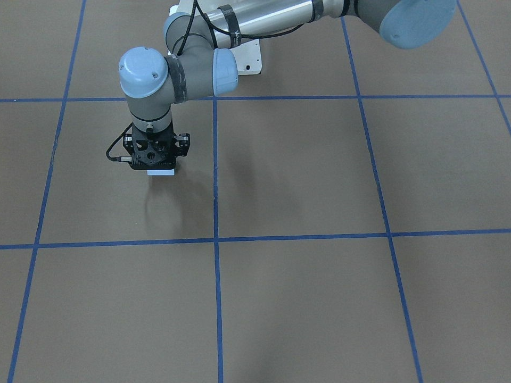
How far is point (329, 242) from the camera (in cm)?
84.5
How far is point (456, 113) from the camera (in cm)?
101.8
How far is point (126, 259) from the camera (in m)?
0.809
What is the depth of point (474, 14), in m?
1.191
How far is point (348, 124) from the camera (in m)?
0.985
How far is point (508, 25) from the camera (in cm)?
118.3
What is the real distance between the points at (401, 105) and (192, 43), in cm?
64.6
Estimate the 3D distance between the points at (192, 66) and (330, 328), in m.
0.583
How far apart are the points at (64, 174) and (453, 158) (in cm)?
98.4
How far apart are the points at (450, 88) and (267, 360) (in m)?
0.905
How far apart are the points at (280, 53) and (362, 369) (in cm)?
84.8
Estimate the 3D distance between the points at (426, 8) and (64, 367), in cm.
92.7
